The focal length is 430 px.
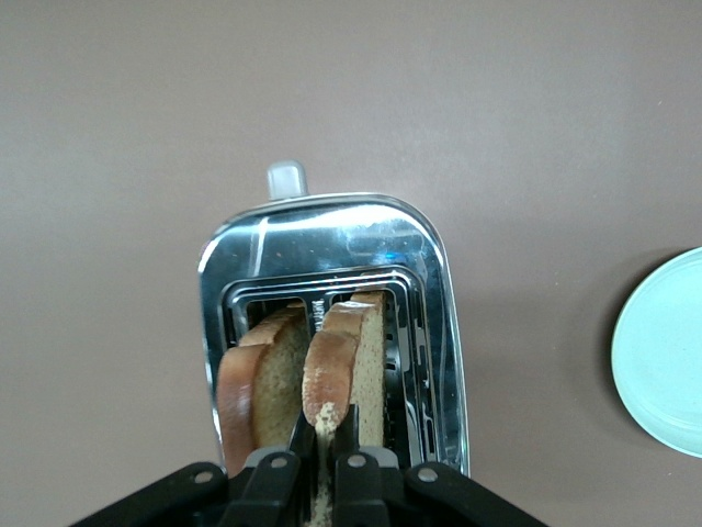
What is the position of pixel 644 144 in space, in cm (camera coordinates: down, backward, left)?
(-11.2, -38.2, -26.3)

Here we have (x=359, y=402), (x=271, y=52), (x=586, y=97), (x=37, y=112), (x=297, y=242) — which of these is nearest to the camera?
(x=359, y=402)

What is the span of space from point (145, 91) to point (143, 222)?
133 mm

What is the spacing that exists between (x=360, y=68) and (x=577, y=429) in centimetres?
41.0

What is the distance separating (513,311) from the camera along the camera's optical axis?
411 millimetres

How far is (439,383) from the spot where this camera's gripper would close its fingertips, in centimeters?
9.7

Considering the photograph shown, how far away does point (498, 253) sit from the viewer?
407 mm

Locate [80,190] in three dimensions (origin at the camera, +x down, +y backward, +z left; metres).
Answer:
(-0.083, -0.448, 0.291)

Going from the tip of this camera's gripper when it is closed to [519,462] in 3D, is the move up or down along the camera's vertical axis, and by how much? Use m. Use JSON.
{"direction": "down", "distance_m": 0.134}

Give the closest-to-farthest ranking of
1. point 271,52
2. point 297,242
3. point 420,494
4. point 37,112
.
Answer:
point 420,494
point 297,242
point 271,52
point 37,112

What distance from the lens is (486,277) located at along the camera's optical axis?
411 millimetres

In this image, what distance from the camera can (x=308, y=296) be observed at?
244mm

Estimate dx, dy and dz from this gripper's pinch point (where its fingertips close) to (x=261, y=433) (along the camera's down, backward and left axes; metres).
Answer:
(0.021, -0.050, 0.037)

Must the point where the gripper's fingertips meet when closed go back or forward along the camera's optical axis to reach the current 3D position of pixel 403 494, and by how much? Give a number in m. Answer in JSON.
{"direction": "back", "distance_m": 0.055}

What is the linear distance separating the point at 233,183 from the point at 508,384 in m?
0.34

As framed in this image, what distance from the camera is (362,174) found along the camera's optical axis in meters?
0.41

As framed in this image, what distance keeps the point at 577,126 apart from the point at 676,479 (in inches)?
13.87

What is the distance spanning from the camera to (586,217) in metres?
0.40

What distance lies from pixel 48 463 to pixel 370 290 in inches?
19.17

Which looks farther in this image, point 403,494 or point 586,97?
point 586,97

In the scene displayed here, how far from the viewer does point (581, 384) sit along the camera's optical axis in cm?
41.1

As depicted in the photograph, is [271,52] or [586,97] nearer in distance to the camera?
[586,97]

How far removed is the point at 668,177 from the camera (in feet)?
1.26

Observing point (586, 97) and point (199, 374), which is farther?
point (199, 374)

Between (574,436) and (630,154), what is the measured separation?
274mm

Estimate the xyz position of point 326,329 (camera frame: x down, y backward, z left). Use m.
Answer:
(0.024, -0.167, 0.011)

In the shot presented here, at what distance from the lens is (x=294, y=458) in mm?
120
